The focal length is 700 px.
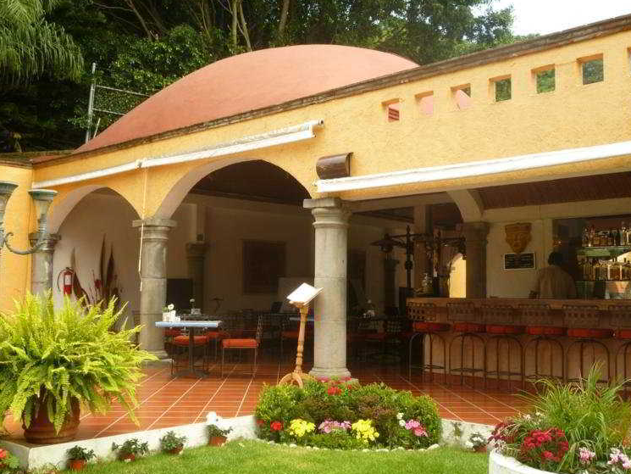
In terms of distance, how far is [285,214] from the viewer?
1674cm

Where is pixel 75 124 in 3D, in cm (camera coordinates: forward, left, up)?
(1817, 626, 294)

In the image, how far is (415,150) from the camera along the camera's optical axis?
7.33 m

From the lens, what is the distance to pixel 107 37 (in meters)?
20.9

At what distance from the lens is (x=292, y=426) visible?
5.96 metres

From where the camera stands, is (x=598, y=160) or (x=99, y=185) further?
(x=99, y=185)

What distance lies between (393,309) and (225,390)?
22.2 ft

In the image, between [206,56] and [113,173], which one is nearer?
[113,173]

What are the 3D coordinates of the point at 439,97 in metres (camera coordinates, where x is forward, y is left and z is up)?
(7.15, -1.27, 1.42)

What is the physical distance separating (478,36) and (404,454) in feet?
72.7

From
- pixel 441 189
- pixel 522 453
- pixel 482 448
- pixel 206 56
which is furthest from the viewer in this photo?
pixel 206 56

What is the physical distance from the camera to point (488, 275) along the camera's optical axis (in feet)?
39.3

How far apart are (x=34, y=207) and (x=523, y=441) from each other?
1054cm

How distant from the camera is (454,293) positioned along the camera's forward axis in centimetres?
2334

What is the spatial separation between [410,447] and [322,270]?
8.78 ft

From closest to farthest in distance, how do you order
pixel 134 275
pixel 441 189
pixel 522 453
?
pixel 522 453
pixel 441 189
pixel 134 275

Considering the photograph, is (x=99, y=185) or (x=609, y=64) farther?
(x=99, y=185)

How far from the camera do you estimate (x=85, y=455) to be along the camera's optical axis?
17.2 ft

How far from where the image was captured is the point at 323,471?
5.06 meters

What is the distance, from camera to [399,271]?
20.5 meters

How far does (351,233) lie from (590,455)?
48.8 feet

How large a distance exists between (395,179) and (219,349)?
5892 mm

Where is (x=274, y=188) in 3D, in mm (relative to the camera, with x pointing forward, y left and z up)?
(15559, 908, 1078)
